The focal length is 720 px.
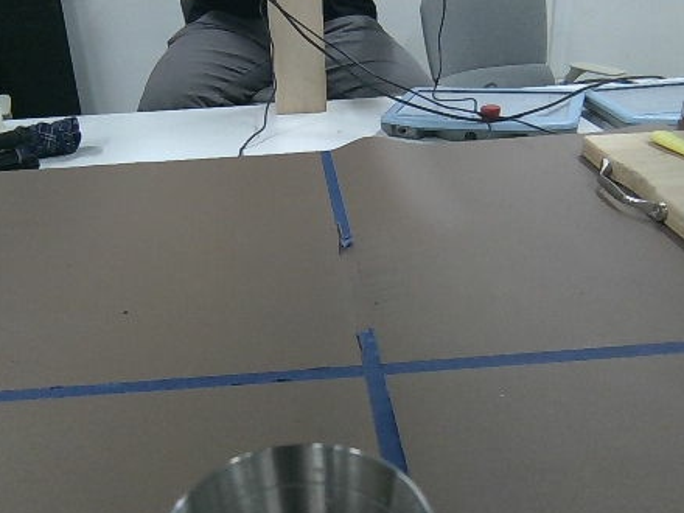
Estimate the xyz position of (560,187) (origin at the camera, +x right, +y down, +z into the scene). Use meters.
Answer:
(0.182, -0.057, 0.612)

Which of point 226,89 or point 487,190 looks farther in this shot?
point 226,89

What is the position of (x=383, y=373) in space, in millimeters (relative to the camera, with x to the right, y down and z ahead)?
(21, 61, 374)

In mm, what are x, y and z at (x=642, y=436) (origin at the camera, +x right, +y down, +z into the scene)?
(133, 80, 323)

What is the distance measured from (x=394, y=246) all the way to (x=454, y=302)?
0.090 meters

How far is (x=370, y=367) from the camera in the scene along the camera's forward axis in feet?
1.244

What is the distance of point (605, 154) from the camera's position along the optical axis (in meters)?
0.634

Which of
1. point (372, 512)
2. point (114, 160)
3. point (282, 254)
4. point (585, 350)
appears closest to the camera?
point (372, 512)

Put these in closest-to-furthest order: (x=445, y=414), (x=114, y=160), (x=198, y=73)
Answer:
(x=445, y=414), (x=114, y=160), (x=198, y=73)

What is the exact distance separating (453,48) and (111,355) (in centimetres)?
193.8

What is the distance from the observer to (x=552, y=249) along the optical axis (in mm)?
502

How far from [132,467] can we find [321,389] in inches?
3.90

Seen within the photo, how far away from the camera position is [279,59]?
1.285m

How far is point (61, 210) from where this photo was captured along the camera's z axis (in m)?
0.613

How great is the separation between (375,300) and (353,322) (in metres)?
0.031

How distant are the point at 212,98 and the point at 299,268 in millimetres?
1050

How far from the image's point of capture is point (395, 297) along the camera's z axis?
44.8 centimetres

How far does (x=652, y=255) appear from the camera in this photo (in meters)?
0.488

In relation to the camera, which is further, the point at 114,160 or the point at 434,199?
the point at 114,160

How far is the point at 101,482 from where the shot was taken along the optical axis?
30.5 cm

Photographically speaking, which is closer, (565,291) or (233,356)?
(233,356)

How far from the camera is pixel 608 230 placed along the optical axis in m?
0.528

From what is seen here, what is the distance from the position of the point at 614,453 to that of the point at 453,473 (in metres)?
0.071
